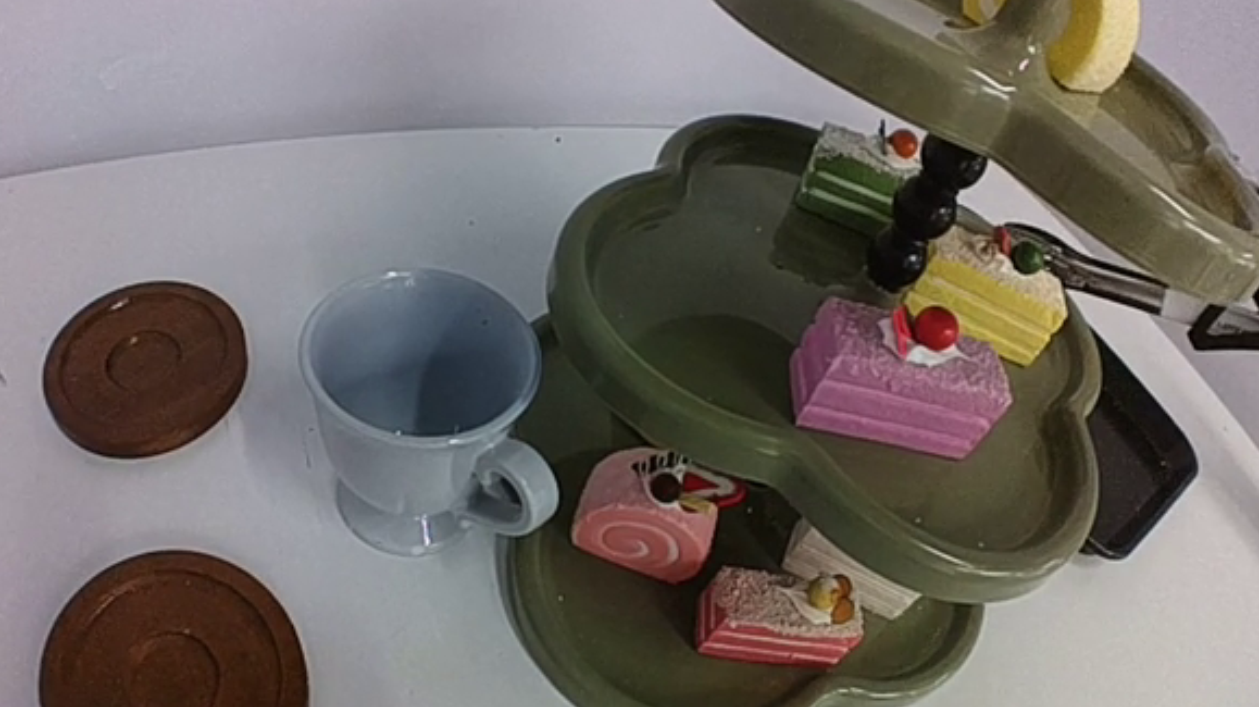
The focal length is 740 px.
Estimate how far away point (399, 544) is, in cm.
29.9
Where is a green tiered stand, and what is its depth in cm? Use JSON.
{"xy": [694, 327], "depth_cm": 24.6}
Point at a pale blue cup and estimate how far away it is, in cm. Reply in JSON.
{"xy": [416, 410], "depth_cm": 31.2}
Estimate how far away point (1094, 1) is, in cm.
17.7
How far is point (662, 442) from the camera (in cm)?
21.7
